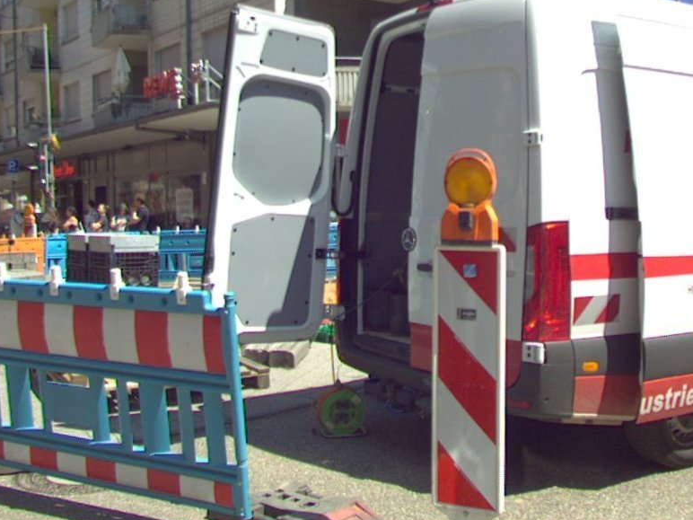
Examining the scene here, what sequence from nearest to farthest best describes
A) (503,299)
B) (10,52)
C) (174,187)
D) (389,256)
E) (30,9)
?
(503,299) → (389,256) → (174,187) → (30,9) → (10,52)

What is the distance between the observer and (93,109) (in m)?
29.6

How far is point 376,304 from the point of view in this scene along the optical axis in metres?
5.54

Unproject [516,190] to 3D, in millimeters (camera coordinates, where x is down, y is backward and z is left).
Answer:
(-329, -4341, -827)

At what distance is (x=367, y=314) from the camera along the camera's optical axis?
18.4ft

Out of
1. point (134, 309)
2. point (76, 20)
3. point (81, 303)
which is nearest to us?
point (134, 309)

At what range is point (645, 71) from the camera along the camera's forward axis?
4212 millimetres

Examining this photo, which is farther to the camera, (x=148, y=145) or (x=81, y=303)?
(x=148, y=145)

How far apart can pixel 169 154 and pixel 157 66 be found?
2.45 meters

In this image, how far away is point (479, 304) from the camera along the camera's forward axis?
179 inches

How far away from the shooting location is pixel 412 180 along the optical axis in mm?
5627

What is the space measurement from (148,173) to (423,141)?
22.7 m

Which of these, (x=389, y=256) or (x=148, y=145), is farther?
(x=148, y=145)

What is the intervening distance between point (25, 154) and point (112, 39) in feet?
29.2

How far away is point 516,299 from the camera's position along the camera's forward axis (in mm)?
4367

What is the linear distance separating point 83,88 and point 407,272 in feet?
90.1

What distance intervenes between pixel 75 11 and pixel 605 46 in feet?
98.6

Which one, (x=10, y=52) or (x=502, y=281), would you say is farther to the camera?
(x=10, y=52)

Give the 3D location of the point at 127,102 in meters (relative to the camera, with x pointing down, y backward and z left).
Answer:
(-4.30, -24.99, 6.13)

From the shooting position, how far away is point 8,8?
124ft

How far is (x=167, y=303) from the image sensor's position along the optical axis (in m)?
8.37

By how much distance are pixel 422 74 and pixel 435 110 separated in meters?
0.24

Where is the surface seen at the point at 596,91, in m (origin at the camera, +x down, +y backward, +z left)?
(-0.74, -3.98, -1.12)
